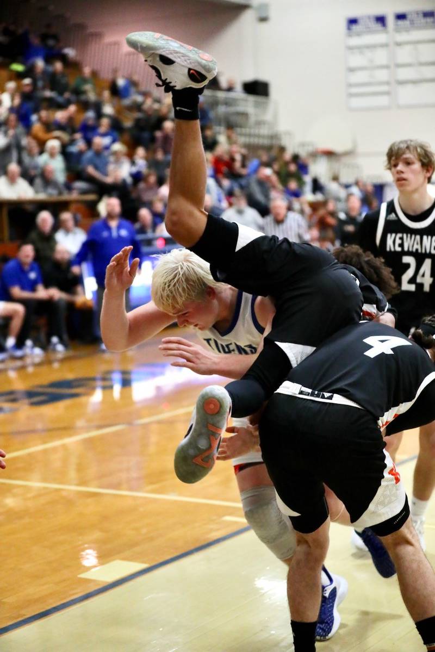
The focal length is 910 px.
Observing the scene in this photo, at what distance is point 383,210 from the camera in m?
5.01

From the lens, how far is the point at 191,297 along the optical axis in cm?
332

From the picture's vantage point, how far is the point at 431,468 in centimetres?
440

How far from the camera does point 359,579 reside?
14.1ft

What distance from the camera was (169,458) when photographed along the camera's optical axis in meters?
6.59

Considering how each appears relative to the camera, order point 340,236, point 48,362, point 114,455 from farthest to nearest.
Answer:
point 340,236 → point 48,362 → point 114,455

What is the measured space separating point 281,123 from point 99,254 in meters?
16.3

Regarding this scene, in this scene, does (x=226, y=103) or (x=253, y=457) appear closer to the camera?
(x=253, y=457)

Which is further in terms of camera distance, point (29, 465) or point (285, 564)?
point (29, 465)

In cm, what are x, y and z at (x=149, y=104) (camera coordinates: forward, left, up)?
(2012, 150, 493)

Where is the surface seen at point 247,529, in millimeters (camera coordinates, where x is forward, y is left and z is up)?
(5023, -164, -1128)

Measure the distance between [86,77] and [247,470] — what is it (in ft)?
57.3

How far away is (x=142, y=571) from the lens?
171 inches

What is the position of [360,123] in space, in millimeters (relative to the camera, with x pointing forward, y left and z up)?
(26547, -4200, 5945)

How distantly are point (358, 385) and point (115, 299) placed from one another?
1180 mm

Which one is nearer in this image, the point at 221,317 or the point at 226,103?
the point at 221,317

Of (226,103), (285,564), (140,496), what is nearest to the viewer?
(285,564)

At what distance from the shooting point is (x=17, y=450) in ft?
22.7

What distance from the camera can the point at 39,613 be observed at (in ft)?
12.8

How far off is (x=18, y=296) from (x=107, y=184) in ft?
12.2

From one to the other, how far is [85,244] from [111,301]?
29.7 feet

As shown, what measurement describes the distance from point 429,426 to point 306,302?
5.29 ft

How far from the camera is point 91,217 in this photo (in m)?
14.9
